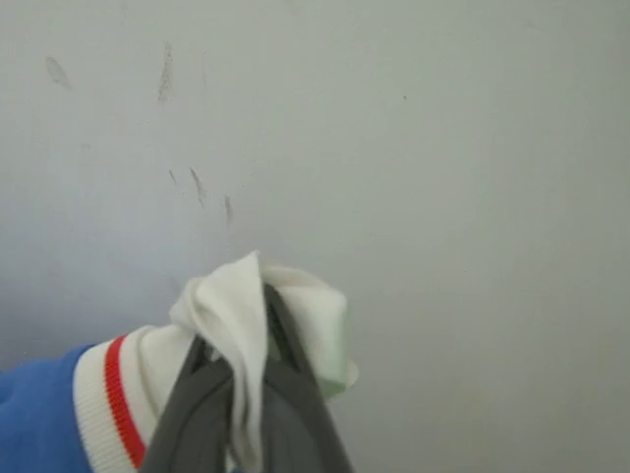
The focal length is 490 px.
Between the point at <40, 271> and the point at <507, 344>, the more distant from the lens is the point at <40, 271>.
Depth comparison of the point at <493, 451> and the point at <181, 81>: the farther is the point at <493, 451>.
The distance from the camera to the point at <429, 125> is 20.5 centimetres.
Seen from the camera, the point at <432, 235> lies at a depth of 22.7 centimetres.
The range from the camera to the point at <442, 54> is 19.2 centimetres.
The vector from the point at <507, 344> to the point at <442, 54> has a length of 14.0 centimetres.
The distance separating the point at <432, 235> and the point at <40, 271> is roughly 23.5 centimetres.
